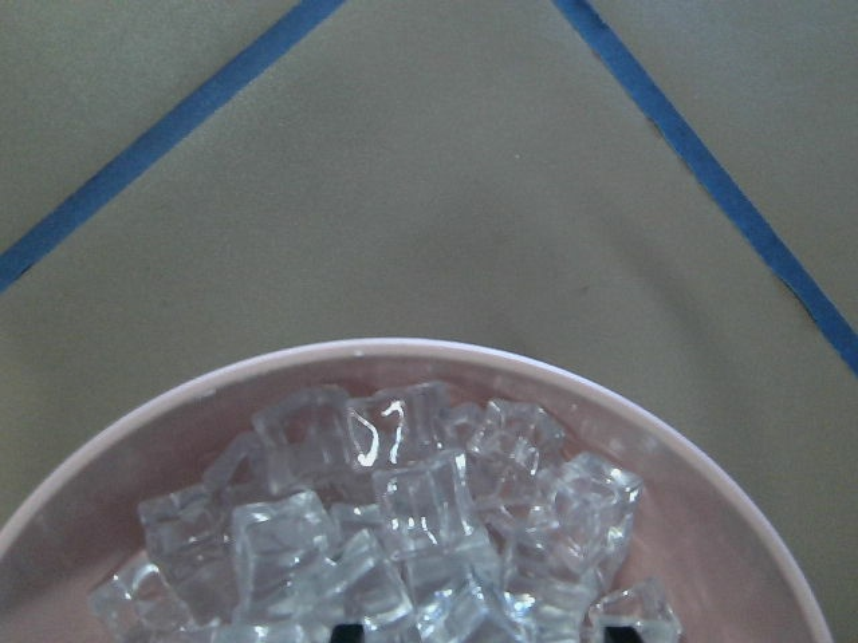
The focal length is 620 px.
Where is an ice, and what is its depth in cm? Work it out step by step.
Location: (424, 498)
Edges: (383, 515), (468, 494)
Size in pixels = sqrt((468 - 383)^2 + (515 - 494)^2) = 88 px
Real size ≈ 2.5 cm
Depth = focal length * real size / size in pixels = 620 * 2.5 / 88 = 17.6 cm
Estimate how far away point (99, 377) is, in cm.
22.3
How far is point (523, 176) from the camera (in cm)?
22.5
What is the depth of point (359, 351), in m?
0.128
